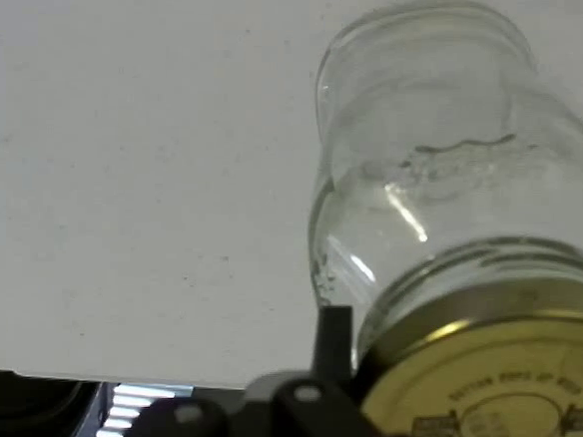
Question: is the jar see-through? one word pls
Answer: Yes

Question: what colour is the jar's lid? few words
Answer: gold / yellowish

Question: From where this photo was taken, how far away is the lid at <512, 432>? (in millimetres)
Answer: 146

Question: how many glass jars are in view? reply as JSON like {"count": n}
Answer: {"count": 1}

